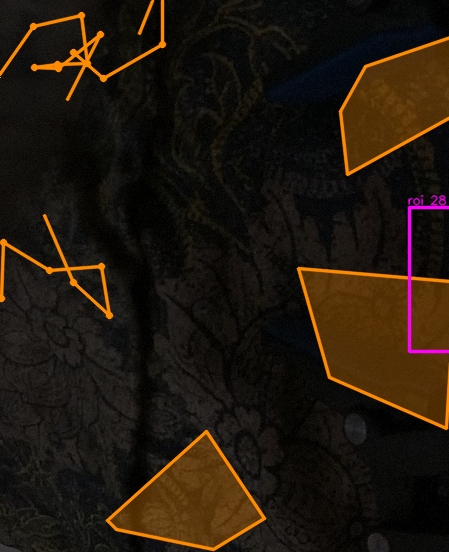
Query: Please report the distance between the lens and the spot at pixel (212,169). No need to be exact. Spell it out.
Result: thirteen centimetres
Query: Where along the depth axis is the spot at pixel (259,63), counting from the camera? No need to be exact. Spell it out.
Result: eleven centimetres
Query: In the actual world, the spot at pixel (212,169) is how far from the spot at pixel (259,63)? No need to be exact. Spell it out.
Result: four centimetres
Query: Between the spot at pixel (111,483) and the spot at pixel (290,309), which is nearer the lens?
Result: the spot at pixel (290,309)
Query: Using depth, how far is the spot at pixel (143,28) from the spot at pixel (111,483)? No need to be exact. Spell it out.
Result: eighteen centimetres
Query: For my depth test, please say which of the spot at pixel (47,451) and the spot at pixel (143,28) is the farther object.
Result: the spot at pixel (47,451)
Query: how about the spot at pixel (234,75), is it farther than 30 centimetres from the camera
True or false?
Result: false
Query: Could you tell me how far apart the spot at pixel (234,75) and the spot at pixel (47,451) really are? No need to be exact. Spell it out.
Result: twenty centimetres
